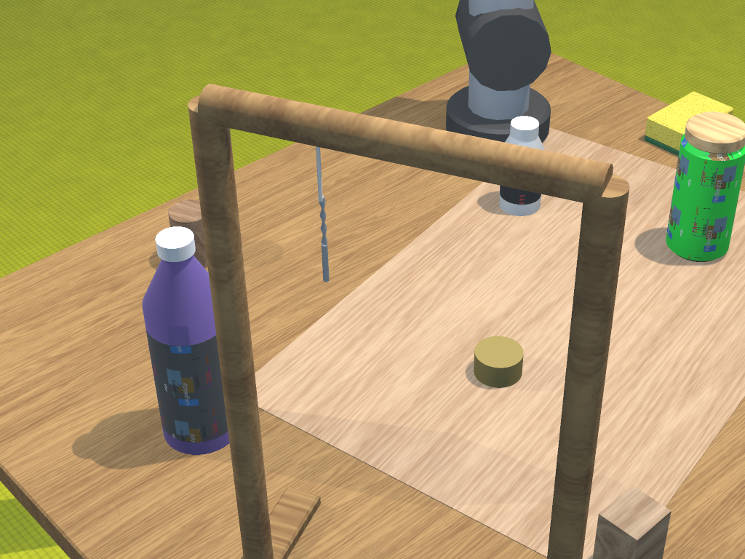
How far does the camera sit from point x=94, y=209? Answer in a sentence. Point x=94, y=209 appears at a camera distance of 9.8 feet.
How far does the camera sit from the cap located at x=498, y=362? Answer in a sentence. The cap located at x=498, y=362 appears at a camera distance of 3.7 feet.
How far does the camera sit from the jar located at x=706, y=186? Answer in a sentence. The jar located at x=706, y=186 appears at a camera distance of 4.0 feet.
How far does the camera sit from the bottle located at x=185, y=347? Answer in a sentence. The bottle located at x=185, y=347 appears at a camera distance of 3.3 feet.
How far does the camera sit from point x=608, y=74? Answer in a sentence. Point x=608, y=74 appears at a camera distance of 11.4 feet.
How far does the camera sit from point x=153, y=35? Answer in a sentence. Point x=153, y=35 appears at a camera distance of 12.2 feet.
